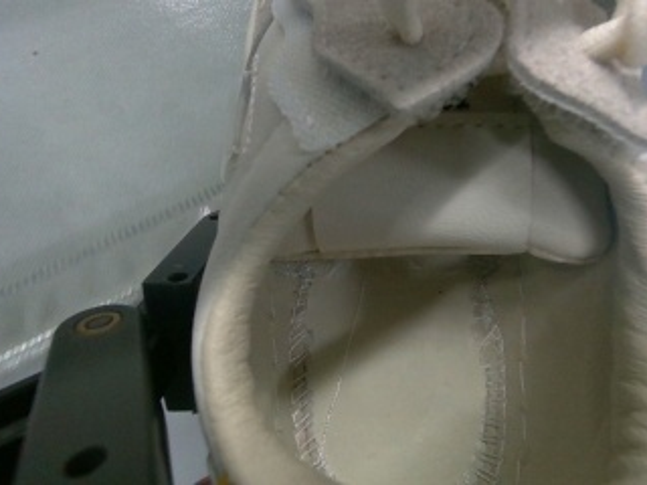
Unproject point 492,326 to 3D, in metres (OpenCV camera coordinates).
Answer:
(0.036, 0.018, 0.091)

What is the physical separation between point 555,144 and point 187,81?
0.476 feet

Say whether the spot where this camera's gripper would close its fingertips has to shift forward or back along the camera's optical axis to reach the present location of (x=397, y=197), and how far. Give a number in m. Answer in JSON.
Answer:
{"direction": "back", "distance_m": 0.050}

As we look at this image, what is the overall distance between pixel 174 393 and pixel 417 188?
55 millimetres

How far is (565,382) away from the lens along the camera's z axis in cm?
7.2

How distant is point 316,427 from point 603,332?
2.44 inches

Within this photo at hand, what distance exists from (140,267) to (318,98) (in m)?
0.109

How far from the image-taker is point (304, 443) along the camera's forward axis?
0.316 feet

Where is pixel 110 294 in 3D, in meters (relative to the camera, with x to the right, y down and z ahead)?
(-0.063, 0.015, 0.138)

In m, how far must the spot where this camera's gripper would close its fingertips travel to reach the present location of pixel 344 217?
0.049

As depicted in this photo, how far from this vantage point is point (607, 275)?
0.191ft

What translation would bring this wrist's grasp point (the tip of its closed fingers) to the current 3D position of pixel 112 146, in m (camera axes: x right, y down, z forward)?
(-0.087, -0.028, 0.049)

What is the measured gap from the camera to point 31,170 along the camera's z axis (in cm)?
15.3

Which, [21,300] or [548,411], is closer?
[548,411]

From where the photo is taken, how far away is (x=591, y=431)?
0.064m

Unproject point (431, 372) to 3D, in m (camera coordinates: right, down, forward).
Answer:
(0.024, 0.029, 0.097)

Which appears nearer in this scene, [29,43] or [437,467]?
[437,467]

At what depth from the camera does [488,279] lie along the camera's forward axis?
0.303 ft

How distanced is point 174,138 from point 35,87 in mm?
54

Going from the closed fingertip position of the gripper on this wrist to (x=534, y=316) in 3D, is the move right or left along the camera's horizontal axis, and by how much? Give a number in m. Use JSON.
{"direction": "right", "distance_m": 0.025}

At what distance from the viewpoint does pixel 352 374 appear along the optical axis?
0.098 metres

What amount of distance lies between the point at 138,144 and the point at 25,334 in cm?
6.8

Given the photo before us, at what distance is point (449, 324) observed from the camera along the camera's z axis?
0.321 feet

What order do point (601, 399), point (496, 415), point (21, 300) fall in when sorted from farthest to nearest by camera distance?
point (21, 300), point (496, 415), point (601, 399)

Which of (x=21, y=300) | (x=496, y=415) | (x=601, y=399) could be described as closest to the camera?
(x=601, y=399)

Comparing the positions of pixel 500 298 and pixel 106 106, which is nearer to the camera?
pixel 500 298

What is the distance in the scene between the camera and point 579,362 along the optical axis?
68mm
